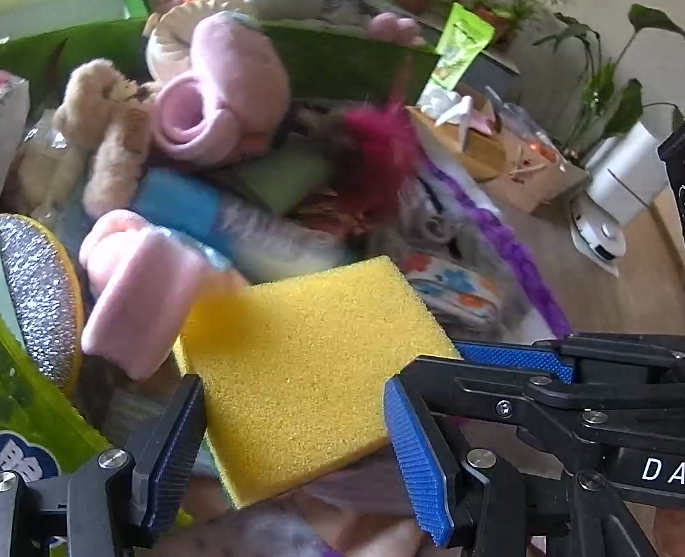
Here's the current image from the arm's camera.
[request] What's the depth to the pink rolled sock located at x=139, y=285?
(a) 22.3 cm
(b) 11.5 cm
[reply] (b)
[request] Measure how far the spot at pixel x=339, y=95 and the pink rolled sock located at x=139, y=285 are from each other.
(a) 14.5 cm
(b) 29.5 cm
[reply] (b)
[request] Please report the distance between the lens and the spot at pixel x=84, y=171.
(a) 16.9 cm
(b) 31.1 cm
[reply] (a)
